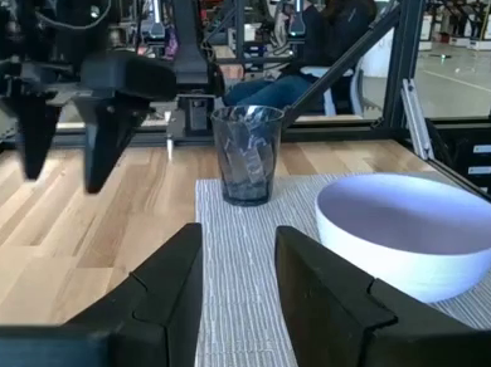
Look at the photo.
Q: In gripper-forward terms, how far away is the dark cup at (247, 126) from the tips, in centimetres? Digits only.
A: 39.8
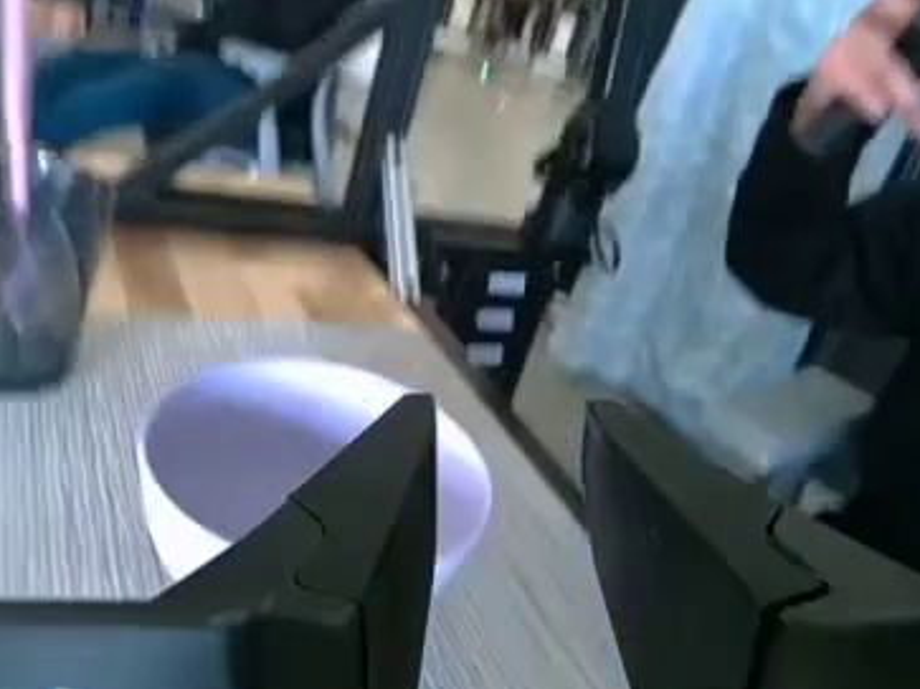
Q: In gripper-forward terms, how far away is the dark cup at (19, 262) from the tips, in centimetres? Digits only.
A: 32.1
